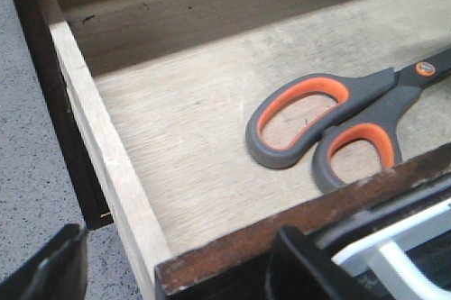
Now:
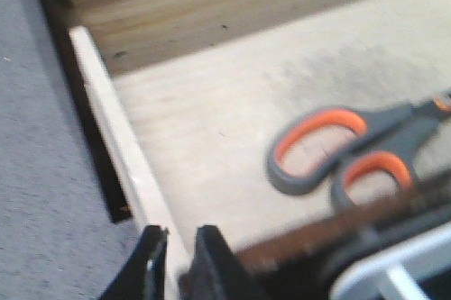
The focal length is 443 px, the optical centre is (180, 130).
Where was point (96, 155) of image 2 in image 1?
[76, 167]
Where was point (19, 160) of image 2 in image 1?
out of view
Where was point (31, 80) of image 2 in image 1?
[1, 64]
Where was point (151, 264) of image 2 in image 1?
on the gripper
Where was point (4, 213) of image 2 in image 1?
out of view
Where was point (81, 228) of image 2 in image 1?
hidden
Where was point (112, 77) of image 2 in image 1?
[96, 80]
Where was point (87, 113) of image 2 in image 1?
[65, 122]
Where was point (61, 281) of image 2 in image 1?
out of view
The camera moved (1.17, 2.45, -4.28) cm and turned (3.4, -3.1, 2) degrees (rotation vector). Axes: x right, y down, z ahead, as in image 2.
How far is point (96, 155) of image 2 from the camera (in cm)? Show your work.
Match in image 1: (76, 167)
Lens distortion: small
Corrected for the turn = (76, 167) rotated by (-3.4, 3.1, -2) degrees = (102, 196)
Shift in y = 196 - 155 = 41 px
Pixels from centre = 196 - 130 = 66 px
Depth = (focal length × move down - pixels from centre × move ahead) / shift = (443 × 2.45 - 66 × (-4.28)) / 41 = (1085.35 - (-282.48)) / 41 = 1367.83 / 41 = 33.4 cm
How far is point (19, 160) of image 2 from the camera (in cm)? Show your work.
Match in image 1: out of view, so can't triangulate
Estimated depth ≈ 44.5 cm
